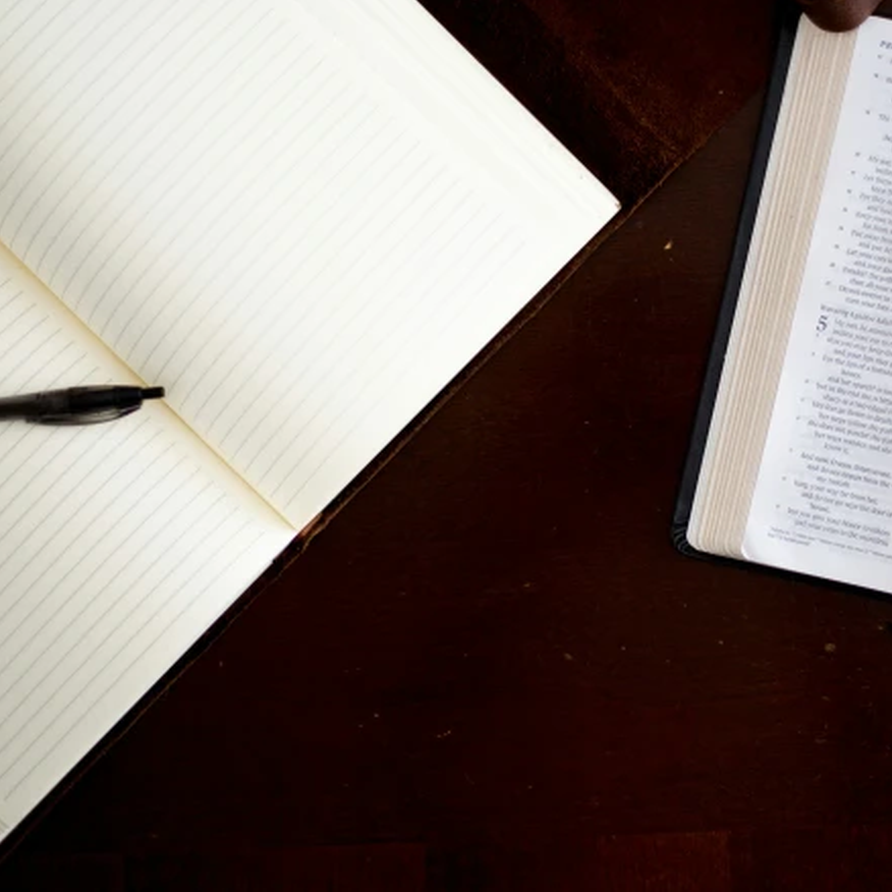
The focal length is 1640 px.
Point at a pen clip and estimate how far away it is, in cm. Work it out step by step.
Location: (84, 418)
Endpoints: (31, 422), (137, 410)
Apparent span = sqrt((137 - 31)^2 + (422 - 410)^2) = 107 px
Real span: about 3.6 cm
Depth = focal length * real span / apparent span = 1640 * 3.6 / 107 = 55.2 cm
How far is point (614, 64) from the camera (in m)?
0.61
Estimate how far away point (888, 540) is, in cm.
61.8
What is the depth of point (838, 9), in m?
0.60
